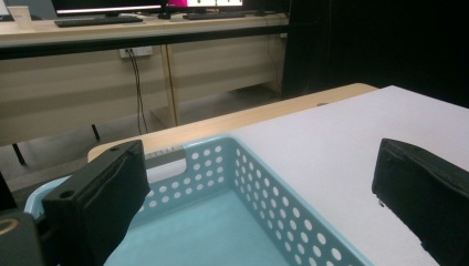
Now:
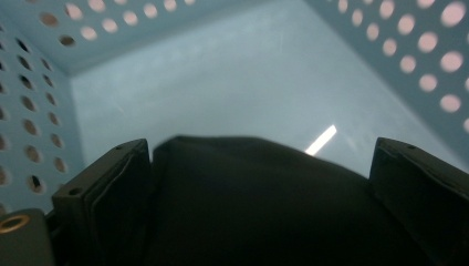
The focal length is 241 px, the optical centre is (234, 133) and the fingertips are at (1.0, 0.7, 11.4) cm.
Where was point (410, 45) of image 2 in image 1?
[285, 236]
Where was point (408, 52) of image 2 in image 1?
[286, 240]
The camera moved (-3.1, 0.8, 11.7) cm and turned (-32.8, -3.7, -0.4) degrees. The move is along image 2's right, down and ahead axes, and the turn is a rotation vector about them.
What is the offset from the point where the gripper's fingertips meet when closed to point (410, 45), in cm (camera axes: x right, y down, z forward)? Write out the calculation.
Same point in image 1: (285, 236)
Lens distortion: small
With the camera's turn undone = (285, 236) rotated by (32.8, 3.7, 0.4) degrees = (298, 93)
Disparity in x = 298 - 410 = -112 px
Pixels from centre = 298 - 234 = 64 px
Depth = (focal length × move right - pixels from centre × move ahead) / disparity = (241 × (-3.1) - 64 × 11.7) / (-112) = (-747.1 - 748.8) / (-112) = -1495.9 / (-112) = 13.4 cm
Right of the camera = (x - centre x) × depth / focal length = (410 - 234) × 13.4 / 241 = 9.8 cm
Down from the camera = (y - centre y) × depth / focal length = (45 - 133) × 13.4 / 241 = -4.9 cm
Offset = (right, down, depth) - fingertips = (9.8, -4.9, 13.4) - (1.0, 0.7, 11.4) = (8.8, -5.6, 2.0) cm
If I closed now, would that point be between the fingertips? no
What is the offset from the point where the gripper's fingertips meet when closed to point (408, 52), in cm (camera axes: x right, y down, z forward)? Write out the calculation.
Same point in image 1: (286, 240)
Lens distortion: small
With the camera's turn undone = (286, 240) rotated by (32.8, 3.7, 0.4) degrees = (298, 96)
Disparity in x = 298 - 408 = -110 px
Pixels from centre = 298 - 234 = 64 px
Depth = (focal length × move right - pixels from centre × move ahead) / disparity = (241 × (-3.1) - 64 × 11.7) / (-110) = (-747.1 - 748.8) / (-110) = -1495.9 / (-110) = 13.6 cm
Right of the camera = (x - centre x) × depth / focal length = (408 - 234) × 13.6 / 241 = 9.8 cm
Down from the camera = (y - centre y) × depth / focal length = (52 - 133) × 13.6 / 241 = -4.6 cm
Offset = (right, down, depth) - fingertips = (9.8, -4.6, 13.6) - (1.0, 0.7, 11.4) = (8.8, -5.3, 2.2) cm
If I closed now, would that point be between the fingertips? no
